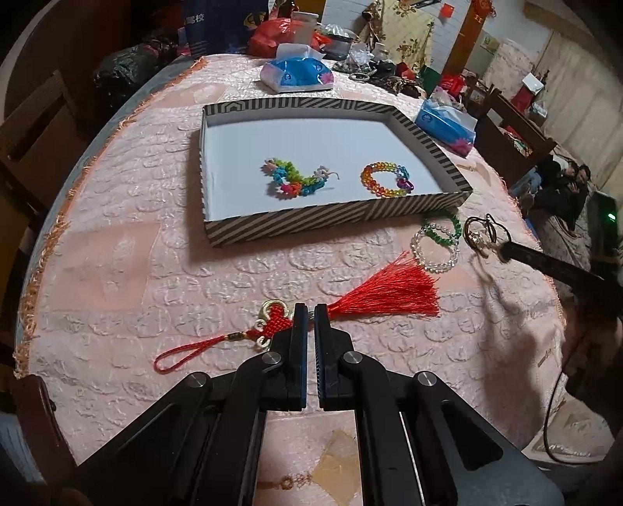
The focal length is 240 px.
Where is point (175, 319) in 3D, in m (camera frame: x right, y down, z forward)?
(-0.105, 0.051, 0.165)

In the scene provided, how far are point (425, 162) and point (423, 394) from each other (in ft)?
1.187

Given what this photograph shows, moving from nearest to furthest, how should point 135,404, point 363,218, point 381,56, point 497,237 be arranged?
point 135,404, point 363,218, point 497,237, point 381,56

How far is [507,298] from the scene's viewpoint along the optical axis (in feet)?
0.753

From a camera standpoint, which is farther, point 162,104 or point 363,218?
point 162,104

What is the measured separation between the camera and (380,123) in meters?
0.374

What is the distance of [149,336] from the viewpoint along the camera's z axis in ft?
0.503

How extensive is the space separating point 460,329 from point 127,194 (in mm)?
392

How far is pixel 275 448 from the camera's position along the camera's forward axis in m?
0.130

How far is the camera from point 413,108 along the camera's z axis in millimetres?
487

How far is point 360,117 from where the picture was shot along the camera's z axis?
36.7cm

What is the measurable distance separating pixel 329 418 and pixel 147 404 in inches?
5.48

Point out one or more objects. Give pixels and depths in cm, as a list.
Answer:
- red tassel ornament [382,300]: 20.2 cm
- striped tray [335,222]: 22.7 cm

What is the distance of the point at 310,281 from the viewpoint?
20.2cm

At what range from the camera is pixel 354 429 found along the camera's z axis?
144 millimetres

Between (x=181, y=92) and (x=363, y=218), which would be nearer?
(x=363, y=218)

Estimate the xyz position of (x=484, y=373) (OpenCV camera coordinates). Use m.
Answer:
(0.184, 0.123, 0.177)

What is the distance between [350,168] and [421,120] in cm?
26.4
